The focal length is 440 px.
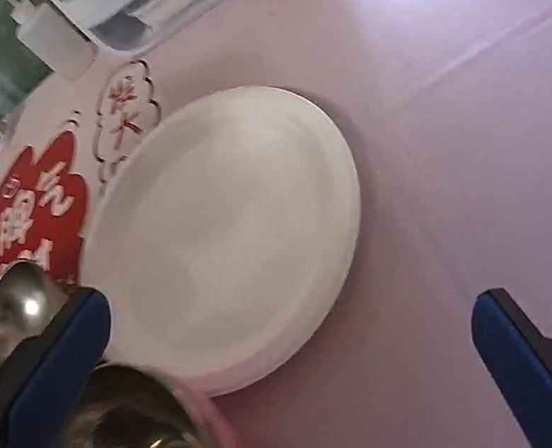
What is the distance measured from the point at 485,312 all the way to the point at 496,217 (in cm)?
13.6

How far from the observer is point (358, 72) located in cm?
30.2

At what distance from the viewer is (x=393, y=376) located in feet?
0.699

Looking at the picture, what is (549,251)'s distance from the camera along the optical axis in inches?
7.73

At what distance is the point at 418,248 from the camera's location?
0.234m

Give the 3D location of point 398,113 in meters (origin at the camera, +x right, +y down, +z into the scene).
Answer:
(0.081, -0.072, 0.273)

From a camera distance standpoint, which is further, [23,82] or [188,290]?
[23,82]

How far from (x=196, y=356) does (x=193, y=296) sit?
0.042m

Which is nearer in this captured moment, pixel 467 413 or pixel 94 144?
pixel 467 413

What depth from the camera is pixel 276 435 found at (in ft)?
0.746

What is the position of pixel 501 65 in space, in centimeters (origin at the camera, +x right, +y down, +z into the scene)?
(15.2, -10.2, 24.9)

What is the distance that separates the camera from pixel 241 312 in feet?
0.886

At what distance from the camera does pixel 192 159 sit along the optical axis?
346 mm

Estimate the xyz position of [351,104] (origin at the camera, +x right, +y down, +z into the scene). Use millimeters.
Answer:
(53, -84, 294)

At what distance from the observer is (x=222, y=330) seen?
271mm

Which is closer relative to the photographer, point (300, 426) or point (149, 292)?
point (300, 426)

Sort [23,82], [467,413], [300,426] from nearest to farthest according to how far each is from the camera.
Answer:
[467,413] < [300,426] < [23,82]

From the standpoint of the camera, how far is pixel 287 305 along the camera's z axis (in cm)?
25.6

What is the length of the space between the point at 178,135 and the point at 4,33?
45.2 cm

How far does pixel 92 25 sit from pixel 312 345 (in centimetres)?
38.2

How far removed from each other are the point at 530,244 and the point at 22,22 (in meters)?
0.591

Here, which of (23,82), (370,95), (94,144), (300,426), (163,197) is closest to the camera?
(300,426)

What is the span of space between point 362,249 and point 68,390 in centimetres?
18.9
